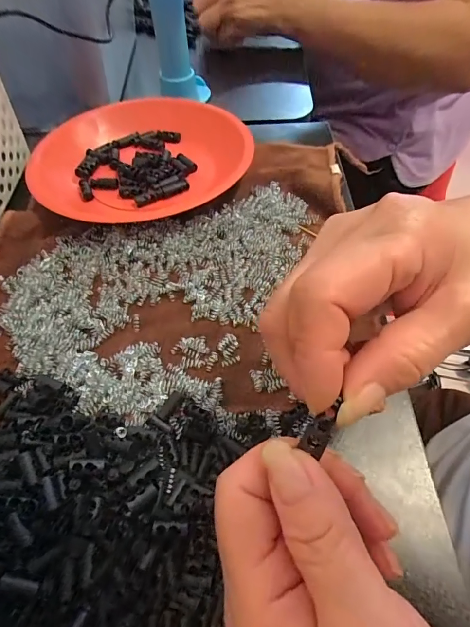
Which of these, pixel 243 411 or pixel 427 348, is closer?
pixel 427 348

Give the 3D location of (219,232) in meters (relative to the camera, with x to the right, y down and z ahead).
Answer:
(-0.013, -0.066, 0.312)

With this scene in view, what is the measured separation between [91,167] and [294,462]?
13.56 inches

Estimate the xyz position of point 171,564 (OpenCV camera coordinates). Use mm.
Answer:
(-32, 124, 189)

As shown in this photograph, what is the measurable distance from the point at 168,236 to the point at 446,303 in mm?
220

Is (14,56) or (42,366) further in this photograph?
(14,56)

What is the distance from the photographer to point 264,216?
0.32 metres

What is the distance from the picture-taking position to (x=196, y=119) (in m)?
0.40

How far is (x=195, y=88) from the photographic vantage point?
44.4 cm

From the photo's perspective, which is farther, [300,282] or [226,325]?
[226,325]

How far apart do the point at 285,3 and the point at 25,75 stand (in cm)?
34.1

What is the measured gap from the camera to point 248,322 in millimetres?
270

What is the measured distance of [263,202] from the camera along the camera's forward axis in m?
0.33

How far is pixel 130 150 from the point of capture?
0.39m

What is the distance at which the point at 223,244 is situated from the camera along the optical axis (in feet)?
1.01

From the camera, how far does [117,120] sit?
16.02 inches

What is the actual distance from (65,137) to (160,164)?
0.11 meters

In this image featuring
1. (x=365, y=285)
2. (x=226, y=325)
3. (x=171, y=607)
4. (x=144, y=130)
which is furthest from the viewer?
(x=144, y=130)

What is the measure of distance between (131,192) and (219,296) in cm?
13.8

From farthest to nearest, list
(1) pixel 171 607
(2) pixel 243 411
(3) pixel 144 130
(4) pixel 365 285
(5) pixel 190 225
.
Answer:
(3) pixel 144 130
(5) pixel 190 225
(2) pixel 243 411
(1) pixel 171 607
(4) pixel 365 285

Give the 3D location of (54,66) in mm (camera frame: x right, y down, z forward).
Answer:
(-199, -271, 420)

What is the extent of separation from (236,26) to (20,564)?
2.089 ft

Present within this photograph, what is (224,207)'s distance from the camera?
0.33 metres
